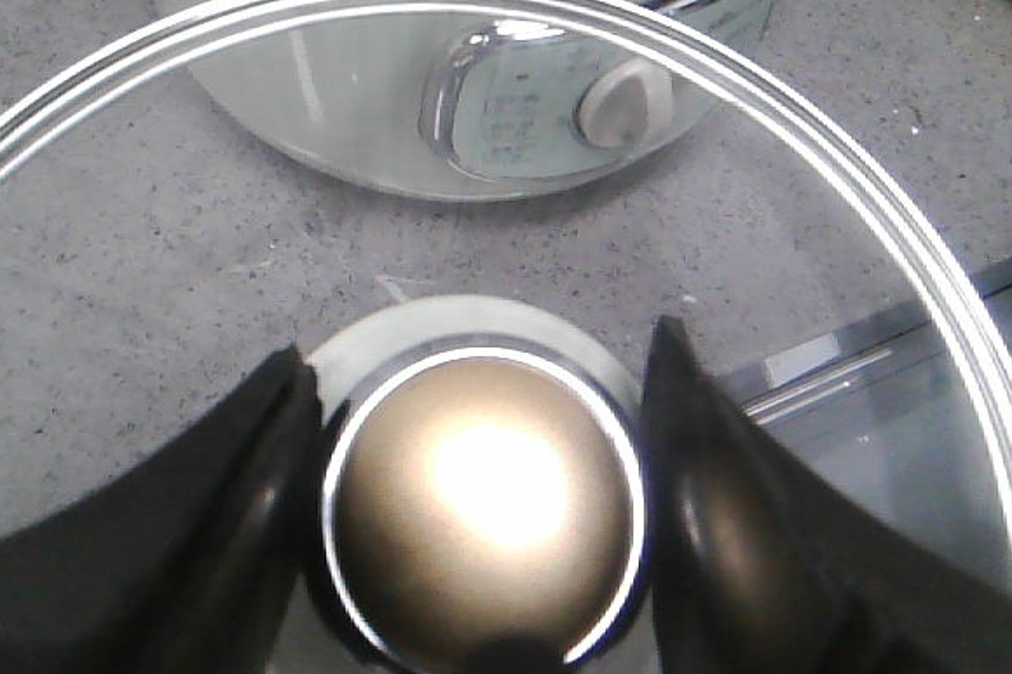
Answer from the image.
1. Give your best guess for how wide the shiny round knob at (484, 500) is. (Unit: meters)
The true width of the shiny round knob at (484, 500) is 0.038 meters.
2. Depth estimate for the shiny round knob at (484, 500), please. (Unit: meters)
Along the camera's viewing axis, the shiny round knob at (484, 500) is 0.101 meters out.
